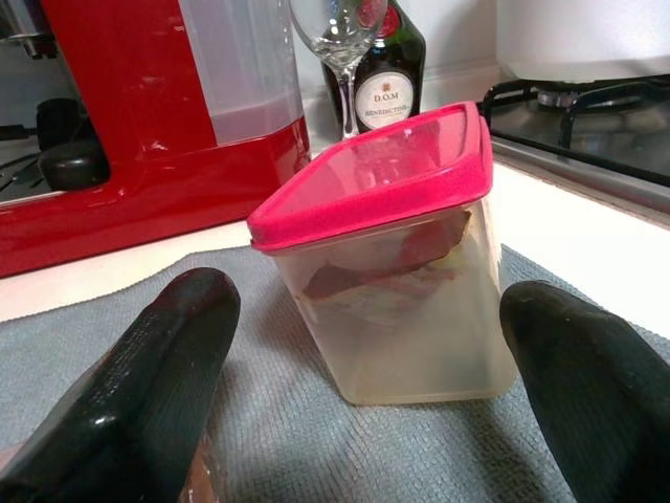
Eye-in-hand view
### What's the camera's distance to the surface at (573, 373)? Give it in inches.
2.9 in

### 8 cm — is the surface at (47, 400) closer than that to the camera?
No

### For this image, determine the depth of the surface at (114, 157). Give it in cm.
25.9 cm

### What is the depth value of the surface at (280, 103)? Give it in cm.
28.8 cm

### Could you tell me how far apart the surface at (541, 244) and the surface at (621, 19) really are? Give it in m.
0.213 m

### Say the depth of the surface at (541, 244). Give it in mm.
212 mm

